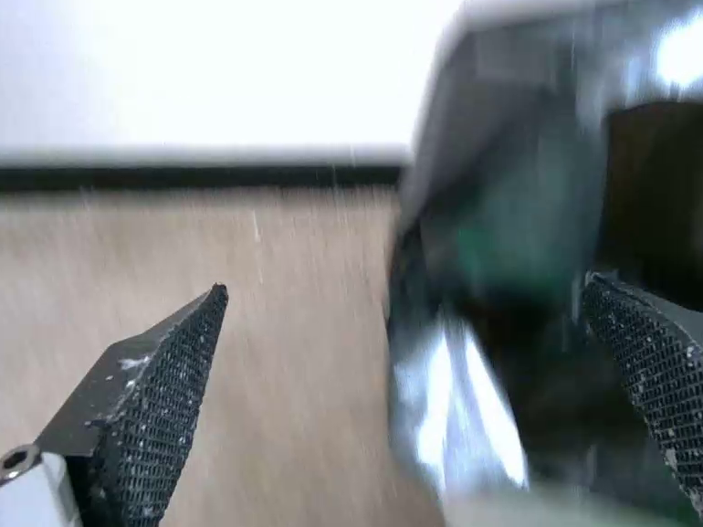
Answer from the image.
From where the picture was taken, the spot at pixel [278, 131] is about 59.8 cm away.
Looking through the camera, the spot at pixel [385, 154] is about 61.4 cm away.
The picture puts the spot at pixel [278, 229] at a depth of 59.7 cm.
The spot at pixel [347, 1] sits 52.2 cm from the camera.
